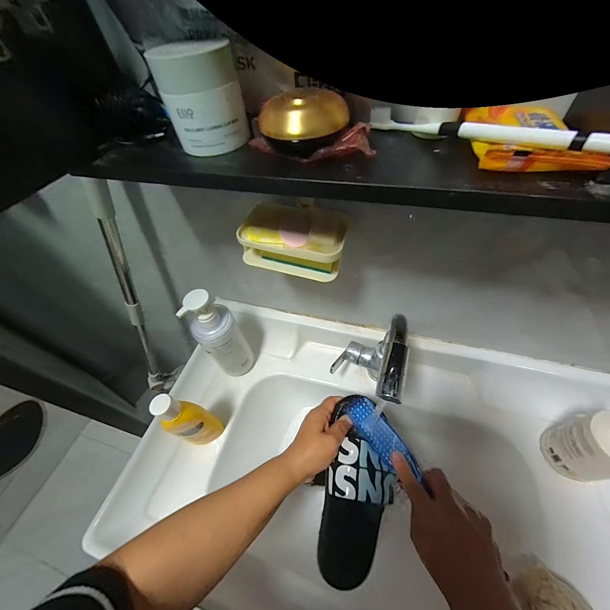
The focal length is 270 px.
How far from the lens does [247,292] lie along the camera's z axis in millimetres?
610

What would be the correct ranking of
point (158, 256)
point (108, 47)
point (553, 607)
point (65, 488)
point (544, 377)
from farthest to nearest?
point (65, 488) → point (158, 256) → point (544, 377) → point (553, 607) → point (108, 47)

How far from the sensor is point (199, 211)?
0.48m

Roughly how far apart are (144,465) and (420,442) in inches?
21.05

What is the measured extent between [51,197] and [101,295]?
51.6cm

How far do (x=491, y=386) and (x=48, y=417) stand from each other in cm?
185.5

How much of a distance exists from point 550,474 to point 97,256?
1.28 meters

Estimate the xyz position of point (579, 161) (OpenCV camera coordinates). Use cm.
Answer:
(17.6, -9.2, 17.0)

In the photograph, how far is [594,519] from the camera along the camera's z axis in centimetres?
41.3

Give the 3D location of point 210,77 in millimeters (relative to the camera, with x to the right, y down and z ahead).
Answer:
(-85, -204, 239)

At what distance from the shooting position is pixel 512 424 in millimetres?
492

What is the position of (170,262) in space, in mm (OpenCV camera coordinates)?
(-301, -96, 596)

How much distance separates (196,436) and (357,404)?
11.67 inches

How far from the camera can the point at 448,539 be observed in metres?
0.27

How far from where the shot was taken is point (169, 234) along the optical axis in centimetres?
52.6

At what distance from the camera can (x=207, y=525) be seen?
28.2cm

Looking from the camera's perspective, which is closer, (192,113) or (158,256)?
(192,113)

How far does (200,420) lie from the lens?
452 mm

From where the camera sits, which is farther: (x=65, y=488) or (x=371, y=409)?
(x=65, y=488)

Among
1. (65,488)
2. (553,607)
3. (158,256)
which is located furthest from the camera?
(65,488)

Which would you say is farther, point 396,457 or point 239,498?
point 396,457

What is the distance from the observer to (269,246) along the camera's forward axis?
1.089ft

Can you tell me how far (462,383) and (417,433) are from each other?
14.0 centimetres
